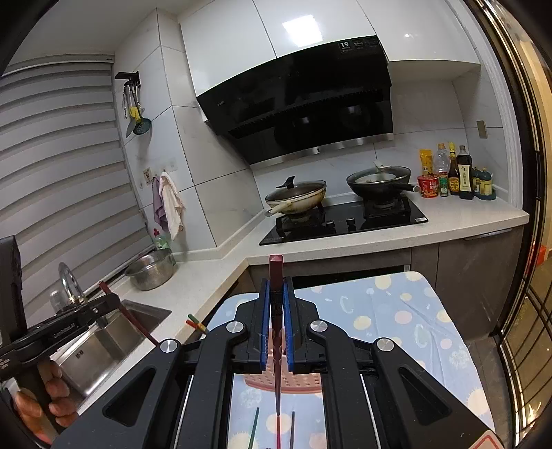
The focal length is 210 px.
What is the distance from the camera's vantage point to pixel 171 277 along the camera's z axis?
3.005 ft

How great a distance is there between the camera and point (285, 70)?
2.367 ft

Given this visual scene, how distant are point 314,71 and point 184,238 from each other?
0.99 metres

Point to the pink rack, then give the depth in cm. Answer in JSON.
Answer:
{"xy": [296, 381], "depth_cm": 33.0}

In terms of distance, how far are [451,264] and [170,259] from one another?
1.23m

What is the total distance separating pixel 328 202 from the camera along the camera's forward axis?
127.6 cm

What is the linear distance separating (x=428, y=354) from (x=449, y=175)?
0.97 metres

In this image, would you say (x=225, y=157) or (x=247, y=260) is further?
(x=225, y=157)

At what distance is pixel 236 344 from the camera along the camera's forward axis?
0.230 ft

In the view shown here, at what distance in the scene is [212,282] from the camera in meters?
0.78

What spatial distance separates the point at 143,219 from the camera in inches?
42.21

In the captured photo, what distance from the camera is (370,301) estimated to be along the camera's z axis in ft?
1.74

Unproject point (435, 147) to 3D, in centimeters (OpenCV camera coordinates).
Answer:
(93.5, -49.7, 93.6)

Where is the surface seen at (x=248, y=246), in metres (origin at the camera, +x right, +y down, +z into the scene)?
(-0.136, 0.070, 1.018)

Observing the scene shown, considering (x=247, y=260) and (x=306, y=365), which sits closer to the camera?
(x=306, y=365)

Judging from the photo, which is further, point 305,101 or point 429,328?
point 305,101

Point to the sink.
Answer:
[103, 342]

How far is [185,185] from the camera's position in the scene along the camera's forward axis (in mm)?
889

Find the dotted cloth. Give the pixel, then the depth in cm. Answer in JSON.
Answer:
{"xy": [396, 317], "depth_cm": 44.0}

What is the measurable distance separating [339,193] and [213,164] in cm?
75.5
